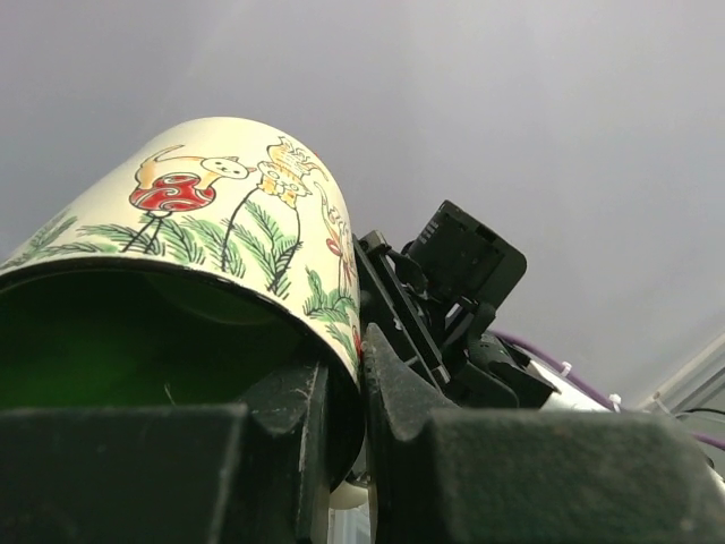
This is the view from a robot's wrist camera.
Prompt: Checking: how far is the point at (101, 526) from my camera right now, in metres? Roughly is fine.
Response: 0.03 m

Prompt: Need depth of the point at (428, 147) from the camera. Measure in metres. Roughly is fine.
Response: 0.56 m

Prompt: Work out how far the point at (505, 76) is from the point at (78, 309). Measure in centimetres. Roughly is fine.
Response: 53 cm

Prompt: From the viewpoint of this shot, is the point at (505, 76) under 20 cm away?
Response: no

